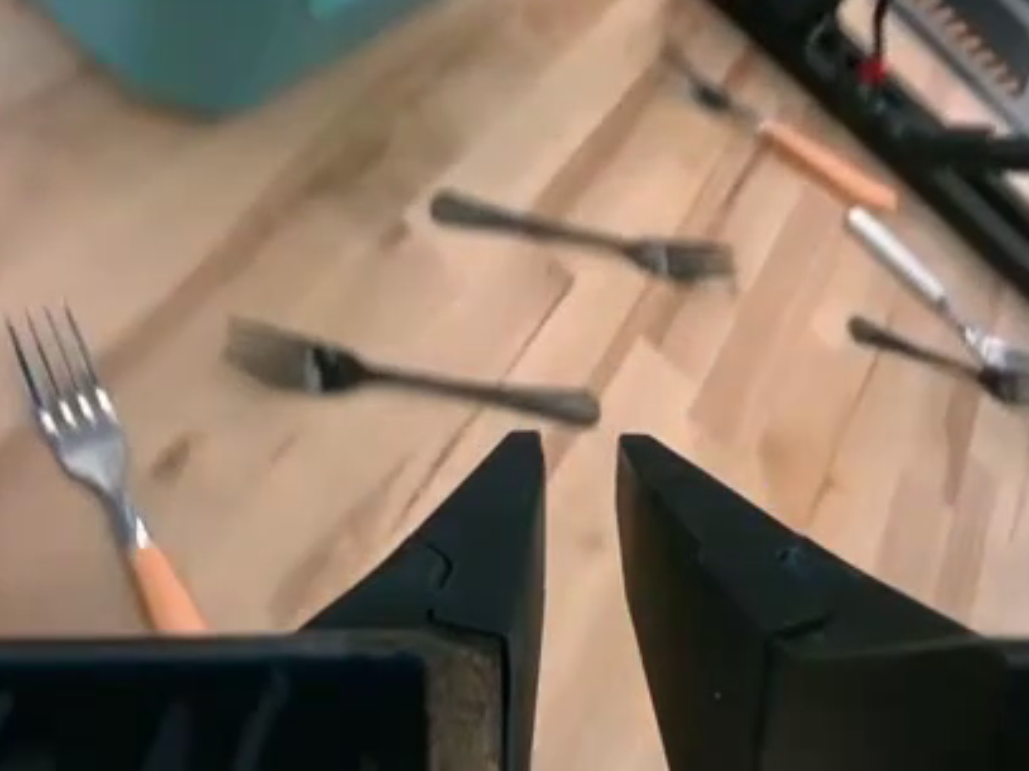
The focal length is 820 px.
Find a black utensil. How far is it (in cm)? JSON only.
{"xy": [294, 362], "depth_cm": 34.0}
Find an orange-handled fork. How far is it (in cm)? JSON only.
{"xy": [77, 418], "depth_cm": 29.5}
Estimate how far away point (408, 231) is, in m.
0.393
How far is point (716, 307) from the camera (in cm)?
46.3
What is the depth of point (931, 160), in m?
0.587
